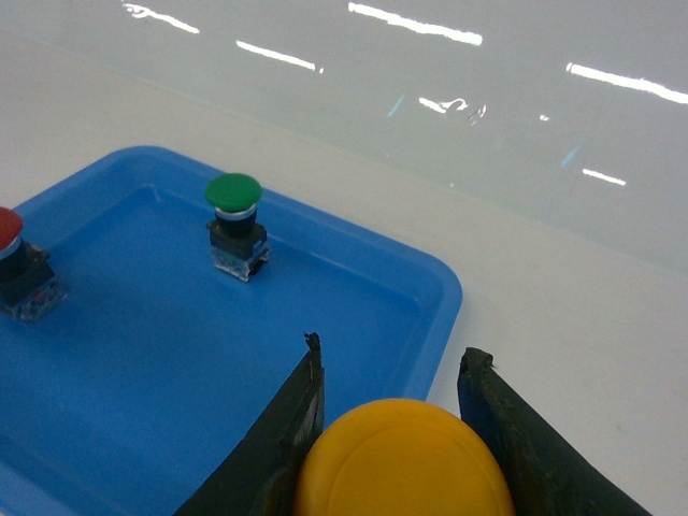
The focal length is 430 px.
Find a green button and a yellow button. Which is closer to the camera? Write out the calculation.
Green button: pixel (234, 220), depth: about 29.1 cm
Yellow button: pixel (403, 463), depth: about 6.9 cm
Comparison: 6.9 < 29.1
Closer: yellow button
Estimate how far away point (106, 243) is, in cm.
34.5
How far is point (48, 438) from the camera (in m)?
0.238
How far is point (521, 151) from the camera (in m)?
0.429
